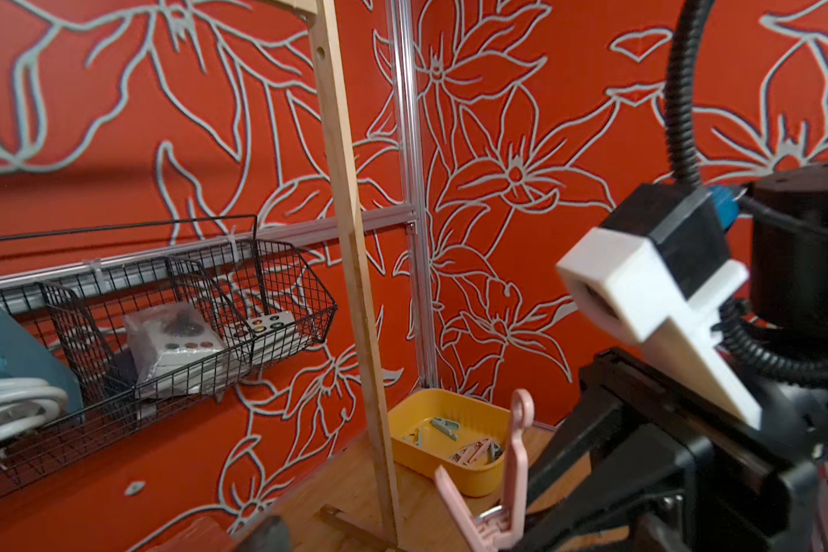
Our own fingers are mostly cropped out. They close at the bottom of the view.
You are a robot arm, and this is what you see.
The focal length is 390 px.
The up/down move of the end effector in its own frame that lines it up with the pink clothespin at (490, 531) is 54 mm down.
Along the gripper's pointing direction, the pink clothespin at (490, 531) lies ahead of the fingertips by 39 mm.
